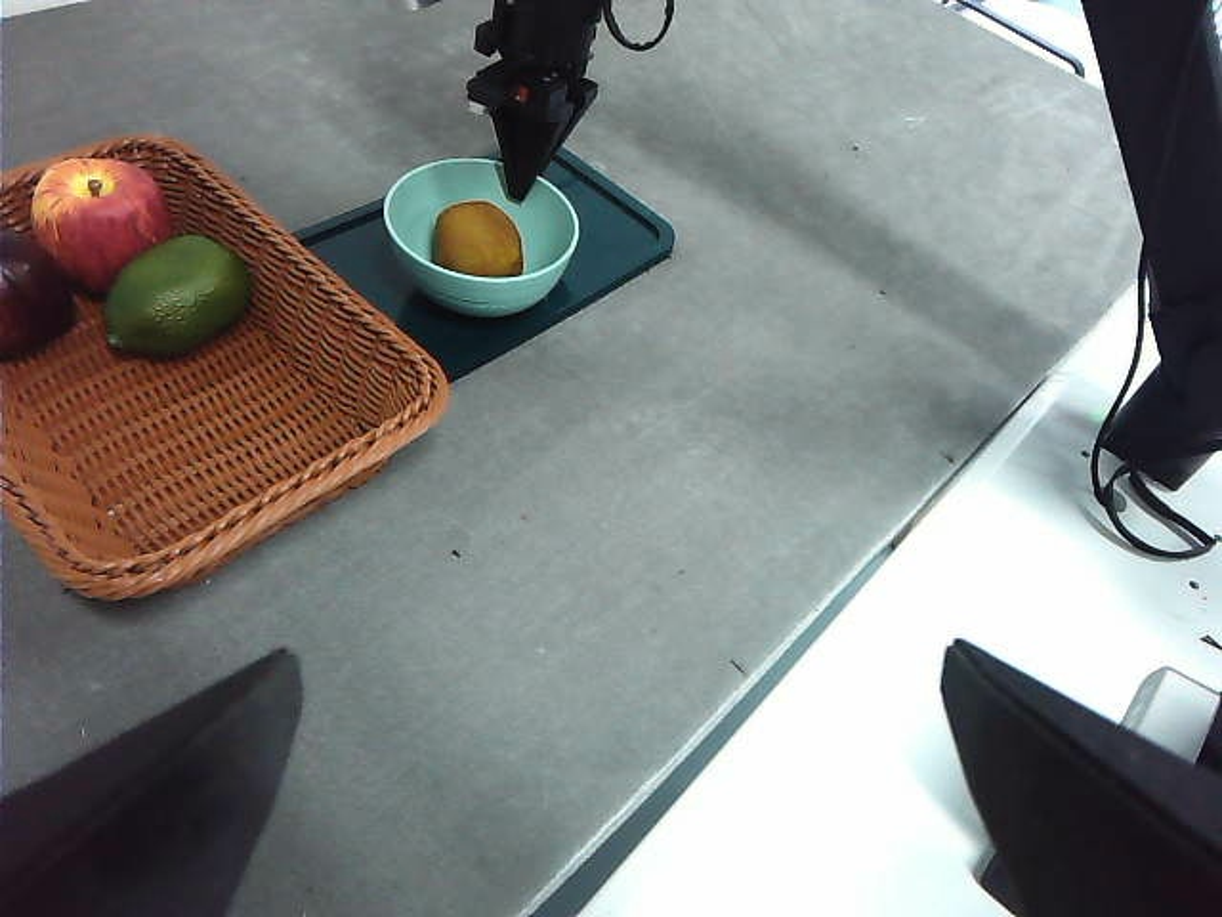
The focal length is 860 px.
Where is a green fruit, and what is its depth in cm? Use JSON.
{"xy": [176, 295], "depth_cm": 46.5}
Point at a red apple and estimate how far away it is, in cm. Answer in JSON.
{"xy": [96, 199], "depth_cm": 46.9}
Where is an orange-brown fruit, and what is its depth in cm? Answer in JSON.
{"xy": [476, 239], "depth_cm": 54.7}
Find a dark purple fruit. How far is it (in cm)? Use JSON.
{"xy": [25, 298], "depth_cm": 45.3}
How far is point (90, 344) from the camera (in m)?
0.491
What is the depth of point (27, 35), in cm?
69.5
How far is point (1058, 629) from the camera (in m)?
0.490
